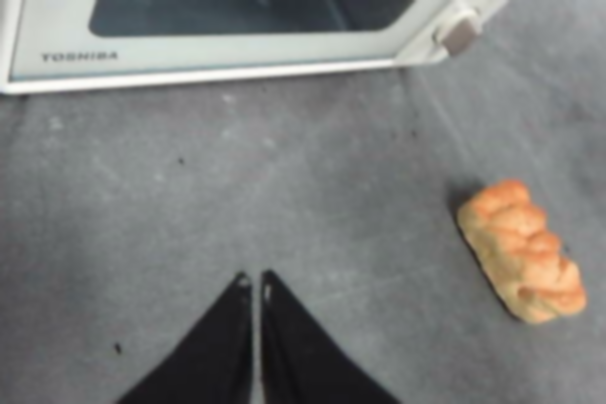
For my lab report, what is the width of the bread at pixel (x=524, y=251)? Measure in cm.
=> 5.7 cm
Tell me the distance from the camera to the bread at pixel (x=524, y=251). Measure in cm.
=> 41.1 cm
